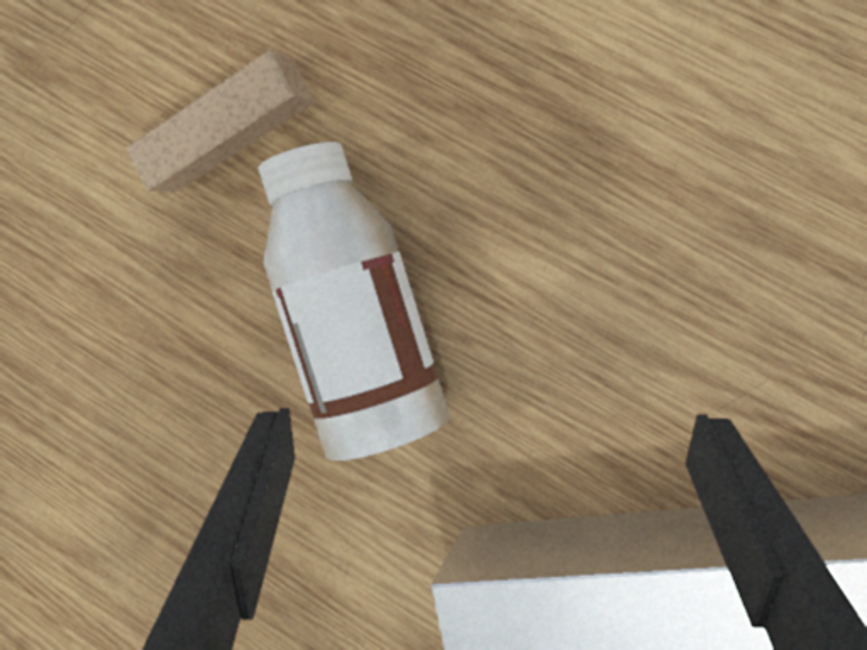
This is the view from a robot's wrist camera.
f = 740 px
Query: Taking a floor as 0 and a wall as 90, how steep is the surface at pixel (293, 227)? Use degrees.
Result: 27
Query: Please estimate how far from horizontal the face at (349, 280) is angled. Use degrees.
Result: 31
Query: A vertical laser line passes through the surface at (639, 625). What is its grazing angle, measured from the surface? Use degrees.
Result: 90
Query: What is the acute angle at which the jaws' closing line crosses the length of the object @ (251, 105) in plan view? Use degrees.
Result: 28
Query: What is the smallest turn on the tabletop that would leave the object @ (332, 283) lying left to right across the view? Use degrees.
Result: 72
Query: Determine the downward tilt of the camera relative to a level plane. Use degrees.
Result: 72
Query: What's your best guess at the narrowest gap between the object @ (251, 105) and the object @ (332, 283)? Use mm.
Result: 19
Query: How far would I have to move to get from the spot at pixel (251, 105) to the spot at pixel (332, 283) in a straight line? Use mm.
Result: 78
